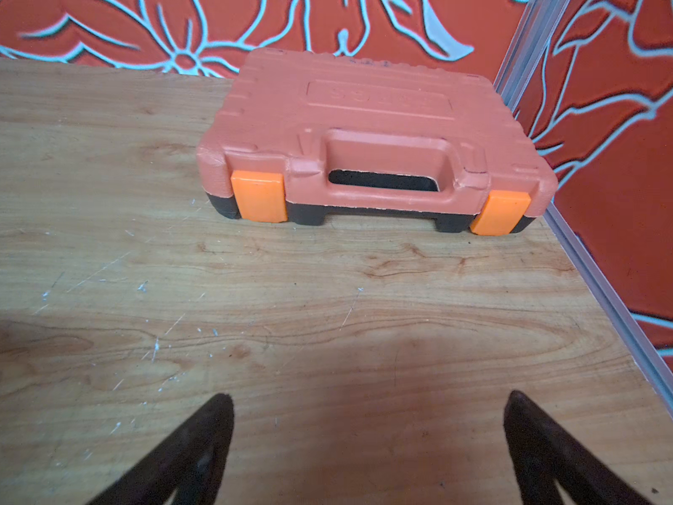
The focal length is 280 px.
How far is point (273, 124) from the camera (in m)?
0.219
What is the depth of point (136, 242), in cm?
20.4
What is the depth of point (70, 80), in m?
0.321
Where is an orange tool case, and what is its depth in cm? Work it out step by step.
Location: (331, 134)
Opposite edges: (209, 128), (548, 165)
Size in the image = √((548 − 209)² + (165 − 128)²) = 341 px
Real size ≈ 26.4 cm
Distance = focal length × real size ÷ size in the image = 280 × 26.4 ÷ 341 = 21.7 cm
